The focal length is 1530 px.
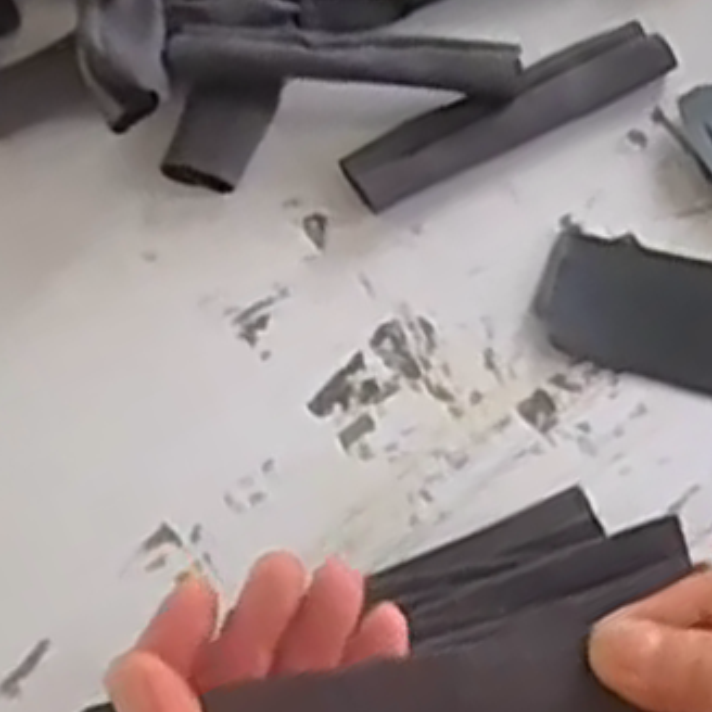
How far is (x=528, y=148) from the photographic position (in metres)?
0.67

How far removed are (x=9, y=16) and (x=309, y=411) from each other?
0.26 m

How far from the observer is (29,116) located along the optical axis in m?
0.69

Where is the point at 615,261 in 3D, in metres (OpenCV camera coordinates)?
(0.108, -0.039, 0.629)

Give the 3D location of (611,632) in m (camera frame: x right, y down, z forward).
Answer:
(0.068, 0.074, 0.414)

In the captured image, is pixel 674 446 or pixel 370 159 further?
pixel 370 159

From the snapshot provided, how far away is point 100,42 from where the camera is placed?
657mm

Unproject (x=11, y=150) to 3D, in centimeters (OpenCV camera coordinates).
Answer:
(-15.3, -9.2, 69.0)

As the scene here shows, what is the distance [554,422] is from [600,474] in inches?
1.15

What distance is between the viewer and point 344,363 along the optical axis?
62.2cm

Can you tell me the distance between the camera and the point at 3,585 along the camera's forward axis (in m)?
0.60

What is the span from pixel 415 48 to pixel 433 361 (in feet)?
0.46

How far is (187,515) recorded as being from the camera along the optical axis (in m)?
0.60

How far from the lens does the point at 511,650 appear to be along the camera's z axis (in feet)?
1.36

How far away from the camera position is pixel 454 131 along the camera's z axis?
0.66m

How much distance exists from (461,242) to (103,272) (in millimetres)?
153

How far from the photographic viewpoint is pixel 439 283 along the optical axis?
63.3 cm

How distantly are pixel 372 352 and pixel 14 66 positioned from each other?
22.2 cm

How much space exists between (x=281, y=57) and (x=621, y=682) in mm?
356
